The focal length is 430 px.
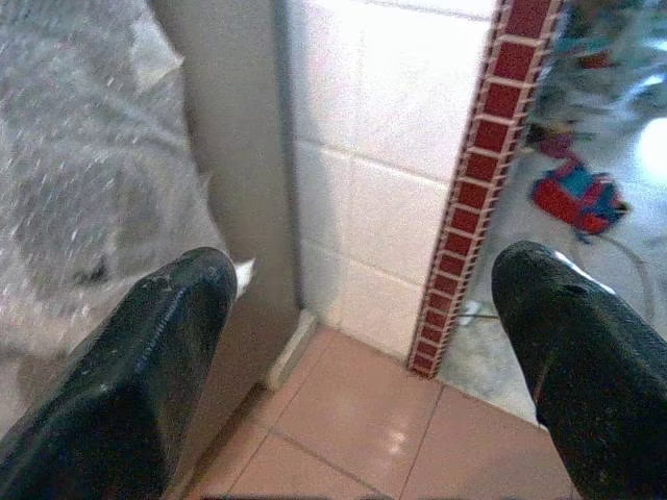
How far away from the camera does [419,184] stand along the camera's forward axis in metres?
0.665

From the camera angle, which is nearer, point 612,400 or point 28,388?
point 612,400

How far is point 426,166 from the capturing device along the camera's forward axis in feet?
2.095

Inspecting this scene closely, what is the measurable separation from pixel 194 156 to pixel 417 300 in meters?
0.509

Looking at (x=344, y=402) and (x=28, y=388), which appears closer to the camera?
(x=28, y=388)

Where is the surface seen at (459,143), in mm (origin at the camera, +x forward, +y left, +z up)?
(591, -169, 147)

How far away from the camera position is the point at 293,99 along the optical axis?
0.691m

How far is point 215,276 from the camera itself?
0.293 feet

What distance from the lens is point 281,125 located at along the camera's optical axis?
0.658 metres

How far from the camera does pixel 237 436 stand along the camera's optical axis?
2.765 ft

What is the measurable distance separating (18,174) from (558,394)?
1.112ft

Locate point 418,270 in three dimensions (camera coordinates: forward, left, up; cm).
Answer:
(77.5, -14.7, -3.9)

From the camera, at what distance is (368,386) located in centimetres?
90.2

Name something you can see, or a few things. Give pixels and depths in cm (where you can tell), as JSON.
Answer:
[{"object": "white tiled wall column", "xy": [386, 155], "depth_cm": 66.6}, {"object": "grey panel", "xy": [233, 155]}]

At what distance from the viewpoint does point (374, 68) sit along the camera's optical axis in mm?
593

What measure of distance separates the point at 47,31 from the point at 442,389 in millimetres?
865

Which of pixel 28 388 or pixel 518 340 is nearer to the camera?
pixel 518 340
